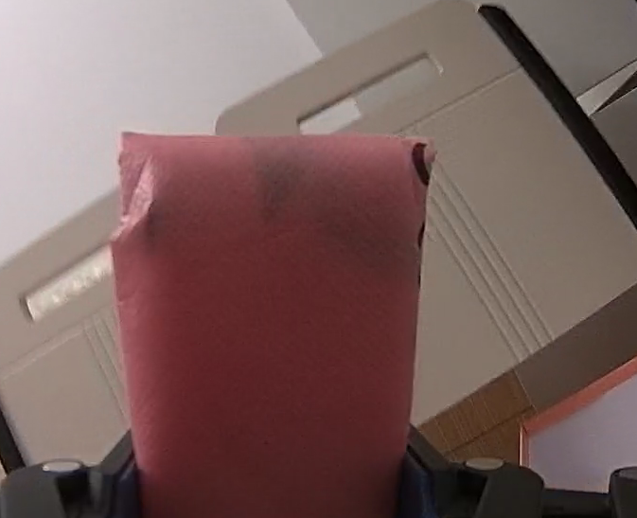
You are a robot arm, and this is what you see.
From the lens, the point at <475, 27> is about 67 centimetres away.
The pink shopping bag seen at <270, 364> has a depth from the camera of 10 centimetres.
Along the camera's viewing axis, the point at <356, 502> is 10 centimetres out.
Of the point at <7, 379> and the point at <332, 222>, the one farther from the camera is the point at <7, 379>.
Of the two, the point at <462, 78> and the point at <89, 60>, the one nearest the camera is the point at <462, 78>.
The estimated depth of the point at <7, 294> from the camera is 70 centimetres.
